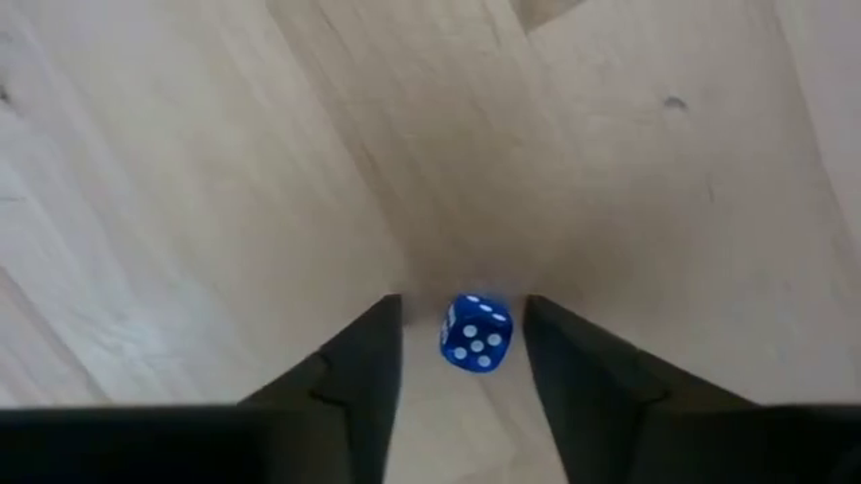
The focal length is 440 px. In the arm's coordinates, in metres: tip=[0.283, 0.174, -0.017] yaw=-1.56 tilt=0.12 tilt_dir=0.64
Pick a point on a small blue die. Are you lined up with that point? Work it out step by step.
Small blue die: at (474, 334)
Where the gripper would land: (471, 315)
Gap right in the image ≈ 0.000 m
Gap up in the image ≈ 0.001 m
Image right, in the arm's axes = (cos(yaw), sin(yaw)) = (cos(-1.56), sin(-1.56)) = (0.011, -1.000)
Image up, in the arm's axes = (-sin(yaw), cos(yaw)) = (1.000, 0.011)
Move = gap right * image right + gap up * image up = 0.000 * (0.011, -1.000) + 0.001 * (1.000, 0.011) = (0.001, 0.000) m
Target = tip + move = (0.283, 0.174) + (0.001, 0.000) = (0.284, 0.174) m
Length of the move = sqrt(0.001^2 + 0.000^2) = 0.001 m
Lined up (within 0.02 m)? 0.001 < 0.02, so yes
